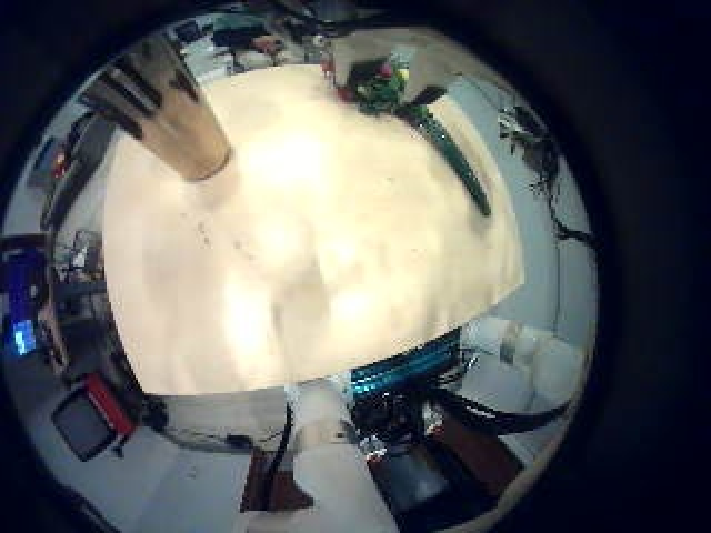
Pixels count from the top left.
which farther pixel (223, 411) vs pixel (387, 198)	Pixel (223, 411).
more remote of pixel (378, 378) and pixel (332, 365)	Pixel (378, 378).
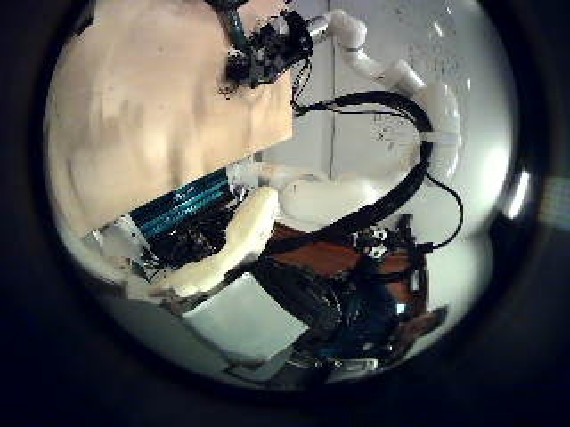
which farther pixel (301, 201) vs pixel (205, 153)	Pixel (205, 153).
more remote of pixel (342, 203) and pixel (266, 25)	Pixel (266, 25).
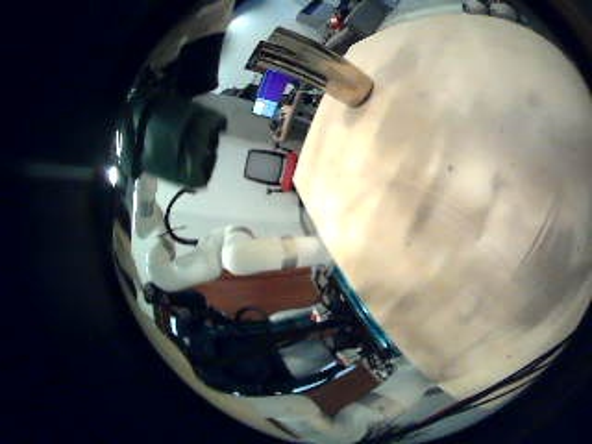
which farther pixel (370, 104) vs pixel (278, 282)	Pixel (278, 282).
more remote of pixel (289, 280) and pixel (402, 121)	Pixel (289, 280).
